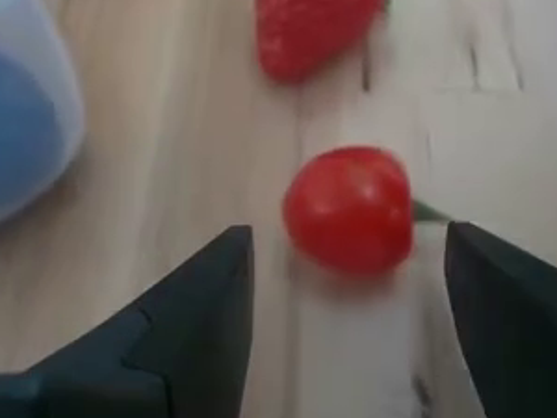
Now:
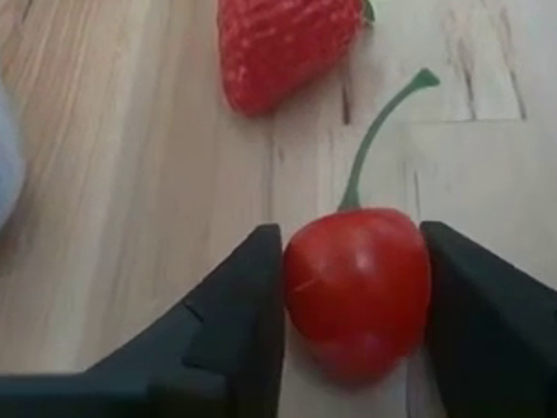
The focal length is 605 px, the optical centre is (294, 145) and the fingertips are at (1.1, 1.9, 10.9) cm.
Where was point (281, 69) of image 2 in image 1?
[312, 40]
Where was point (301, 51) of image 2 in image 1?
[330, 24]
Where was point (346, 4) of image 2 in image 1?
out of view
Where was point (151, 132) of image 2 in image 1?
[193, 95]
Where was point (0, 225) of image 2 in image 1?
[62, 171]
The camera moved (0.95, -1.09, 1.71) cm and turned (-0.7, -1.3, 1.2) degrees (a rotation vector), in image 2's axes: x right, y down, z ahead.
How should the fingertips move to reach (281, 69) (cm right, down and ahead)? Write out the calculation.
Match in image 1: (312, 40)
Lens distortion: small
With the camera's turn undone = (312, 40) rotated by (0.7, 1.3, -1.2) degrees = (324, 32)
Parallax in x = 324 - 281 = 43 px
Pixels from centre = 324 - 294 = 30 px
Depth = (focal length * move right - pixels from centre * move ahead) / parallax = (605 * 0.95 - 30 * 1.71) / 43 = (574.75 - 51.3) / 43 = 523.45 / 43 = 12.2 cm
Right of the camera = (x - centre x) * depth / focal length = (281 - 294) * 12.2 / 605 = -0.3 cm
Down from the camera = (y - centre y) * depth / focal length = (69 - 145) * 12.2 / 605 = -1.5 cm
From the fingertips = (right, down, depth) - fingertips = (-0.3, -1.5, 12.2) - (1.1, 1.9, 10.9) = (-1.4, -3.4, 1.3) cm
If I closed now, would that point be between the fingertips? no
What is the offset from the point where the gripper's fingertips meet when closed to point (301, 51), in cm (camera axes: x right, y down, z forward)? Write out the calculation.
Match in image 1: (330, 24)
Lens distortion: small
With the camera's turn undone = (330, 24) rotated by (0.7, 1.3, -1.2) degrees = (341, 15)
Parallax in x = 341 - 301 = 40 px
Pixels from centre = 341 - 294 = 47 px
Depth = (focal length * move right - pixels from centre * move ahead) / parallax = (605 * 0.95 - 47 * 1.71) / 40 = (574.75 - 80.37) / 40 = 494.38 / 40 = 12.4 cm
Right of the camera = (x - centre x) * depth / focal length = (301 - 294) * 12.4 / 605 = 0.1 cm
Down from the camera = (y - centre y) * depth / focal length = (51 - 145) * 12.4 / 605 = -1.9 cm
From the fingertips = (right, down, depth) - fingertips = (0.1, -1.9, 12.4) - (1.1, 1.9, 10.9) = (-1.0, -3.8, 1.5) cm
If I closed now, would that point be between the fingertips? no
